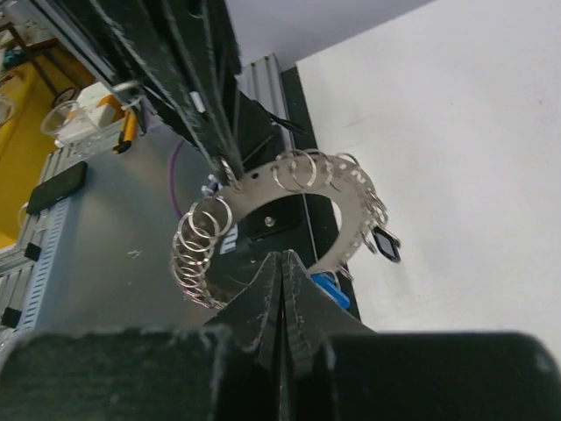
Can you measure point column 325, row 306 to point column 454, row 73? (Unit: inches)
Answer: 21.0 in
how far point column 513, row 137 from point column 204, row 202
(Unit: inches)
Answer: 15.5 in
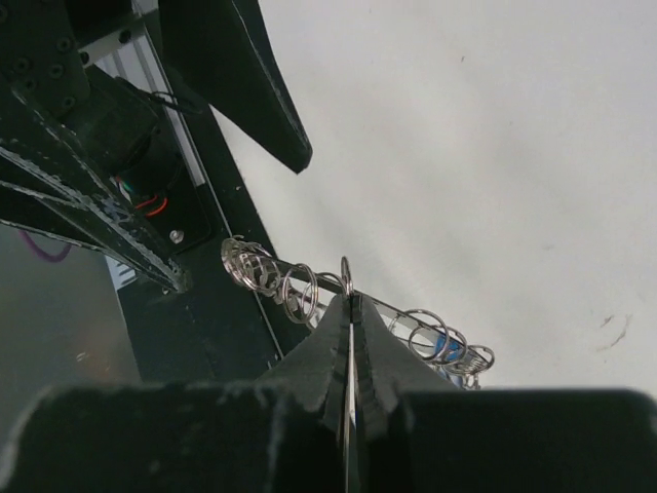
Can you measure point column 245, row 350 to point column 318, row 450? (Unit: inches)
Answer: 15.0 in
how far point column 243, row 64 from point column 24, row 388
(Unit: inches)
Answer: 17.5 in
